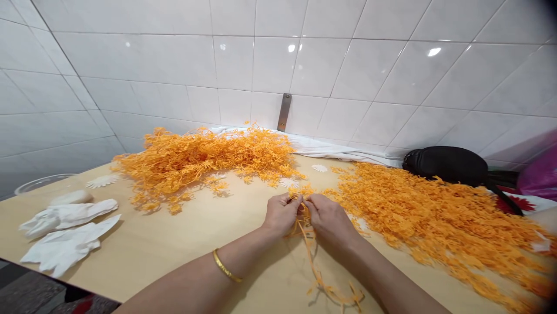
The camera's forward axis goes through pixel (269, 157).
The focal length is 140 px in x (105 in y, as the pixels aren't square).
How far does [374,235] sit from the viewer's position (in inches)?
11.18

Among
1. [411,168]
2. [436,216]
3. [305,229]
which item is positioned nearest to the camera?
[305,229]

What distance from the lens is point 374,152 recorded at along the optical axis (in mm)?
580

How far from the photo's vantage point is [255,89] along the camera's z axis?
53.8 centimetres

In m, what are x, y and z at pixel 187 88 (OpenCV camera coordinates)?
(-0.351, -0.396, 0.587)

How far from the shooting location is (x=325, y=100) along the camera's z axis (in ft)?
1.67

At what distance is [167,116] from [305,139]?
0.71 m

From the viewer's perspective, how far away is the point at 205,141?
1.360 feet

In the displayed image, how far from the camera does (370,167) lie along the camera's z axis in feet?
1.71

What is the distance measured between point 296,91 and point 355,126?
29.9 centimetres

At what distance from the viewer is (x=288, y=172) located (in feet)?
1.39

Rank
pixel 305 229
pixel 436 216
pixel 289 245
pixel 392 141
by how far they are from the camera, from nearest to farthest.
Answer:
pixel 289 245, pixel 305 229, pixel 436 216, pixel 392 141

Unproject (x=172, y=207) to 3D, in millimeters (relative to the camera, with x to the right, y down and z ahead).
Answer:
(-203, 139, 286)

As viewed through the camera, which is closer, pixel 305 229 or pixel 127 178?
pixel 305 229

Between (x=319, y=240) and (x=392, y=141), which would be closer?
(x=319, y=240)

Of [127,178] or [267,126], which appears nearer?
[127,178]

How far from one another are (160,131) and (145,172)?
12.31 inches

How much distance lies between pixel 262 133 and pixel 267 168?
0.511 feet

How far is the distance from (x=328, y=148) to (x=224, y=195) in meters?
0.47

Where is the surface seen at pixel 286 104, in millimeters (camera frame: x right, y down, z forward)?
(70, -279, 538)

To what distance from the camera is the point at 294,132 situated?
1.984 feet

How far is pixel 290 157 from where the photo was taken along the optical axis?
0.53 meters

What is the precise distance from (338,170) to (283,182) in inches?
9.58
